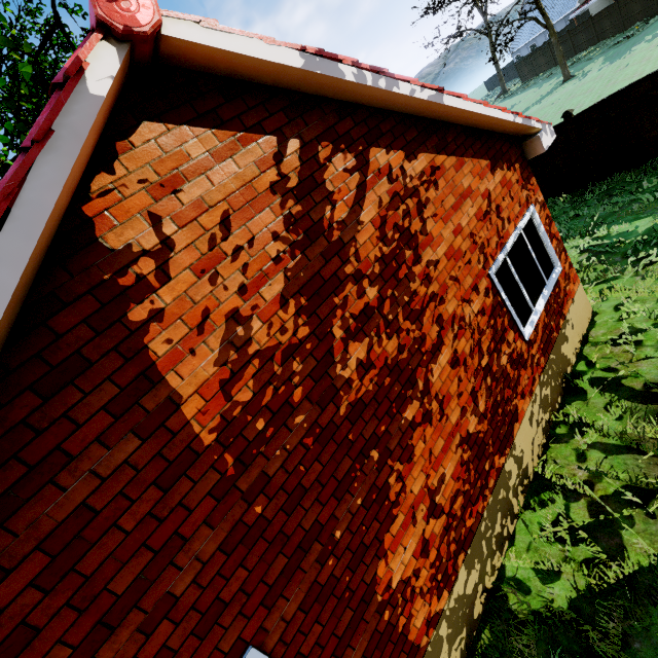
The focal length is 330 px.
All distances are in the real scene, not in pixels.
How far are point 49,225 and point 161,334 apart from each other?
922mm

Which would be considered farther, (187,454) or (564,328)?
(564,328)

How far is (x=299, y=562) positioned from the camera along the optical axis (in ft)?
9.58

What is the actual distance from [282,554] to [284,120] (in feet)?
13.0

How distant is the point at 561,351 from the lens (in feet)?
19.6

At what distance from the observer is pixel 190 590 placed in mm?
2436

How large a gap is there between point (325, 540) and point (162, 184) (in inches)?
133

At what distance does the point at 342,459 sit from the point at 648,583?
3537 mm

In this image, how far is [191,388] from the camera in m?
2.54

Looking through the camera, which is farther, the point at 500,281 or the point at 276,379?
the point at 500,281

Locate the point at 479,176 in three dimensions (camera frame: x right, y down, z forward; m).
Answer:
(2.25, -2.28, 4.92)

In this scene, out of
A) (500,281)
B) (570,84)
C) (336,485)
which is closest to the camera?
(336,485)

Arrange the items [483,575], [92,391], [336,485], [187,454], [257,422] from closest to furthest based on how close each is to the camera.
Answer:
[92,391], [187,454], [257,422], [336,485], [483,575]

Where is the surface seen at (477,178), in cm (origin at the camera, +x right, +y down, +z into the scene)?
(221, -224, 489)

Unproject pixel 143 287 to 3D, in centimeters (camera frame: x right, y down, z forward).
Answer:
(-136, -30, 241)

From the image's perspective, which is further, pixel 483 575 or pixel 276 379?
pixel 483 575

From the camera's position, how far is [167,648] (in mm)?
2328

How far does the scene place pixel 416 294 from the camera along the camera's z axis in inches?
157

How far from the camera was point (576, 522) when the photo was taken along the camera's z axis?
4.29 m

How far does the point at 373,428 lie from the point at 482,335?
2.29m

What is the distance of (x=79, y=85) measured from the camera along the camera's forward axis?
203 centimetres

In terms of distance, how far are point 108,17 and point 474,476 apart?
562cm

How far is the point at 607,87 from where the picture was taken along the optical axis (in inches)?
724
